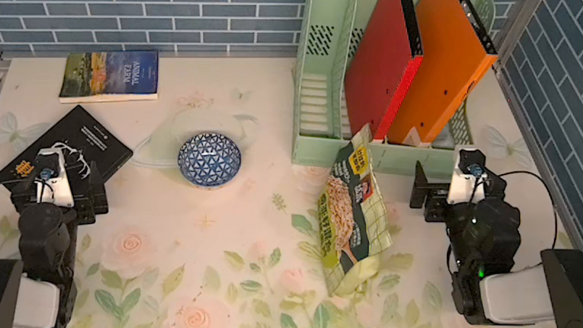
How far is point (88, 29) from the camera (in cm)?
121.9
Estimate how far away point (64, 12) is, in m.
1.176
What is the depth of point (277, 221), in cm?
97.1
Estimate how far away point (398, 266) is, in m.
0.919
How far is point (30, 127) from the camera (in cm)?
110.8
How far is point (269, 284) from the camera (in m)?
0.893
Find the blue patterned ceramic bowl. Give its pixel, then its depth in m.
(208, 160), 1.035 m
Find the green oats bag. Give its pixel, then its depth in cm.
(354, 237), 81.0 cm
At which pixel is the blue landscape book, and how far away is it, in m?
(90, 76), 1.179 m
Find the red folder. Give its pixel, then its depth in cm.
(388, 49), 81.3 cm
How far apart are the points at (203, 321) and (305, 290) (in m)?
0.176
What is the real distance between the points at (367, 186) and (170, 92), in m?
0.510
